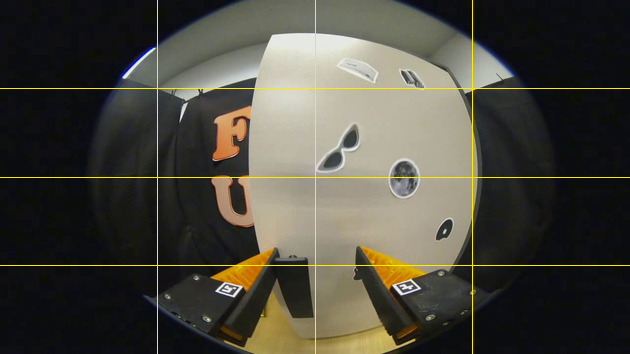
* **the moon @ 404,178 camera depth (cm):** 16.5
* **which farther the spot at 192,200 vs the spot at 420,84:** spot at 192,200
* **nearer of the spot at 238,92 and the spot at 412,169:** spot at 412,169
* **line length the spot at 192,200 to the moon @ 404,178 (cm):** 103.8
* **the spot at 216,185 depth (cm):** 76.3
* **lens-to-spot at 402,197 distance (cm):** 16.7
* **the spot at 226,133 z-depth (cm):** 77.4
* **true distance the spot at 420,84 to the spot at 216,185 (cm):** 95.9
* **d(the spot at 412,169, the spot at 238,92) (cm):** 109.9
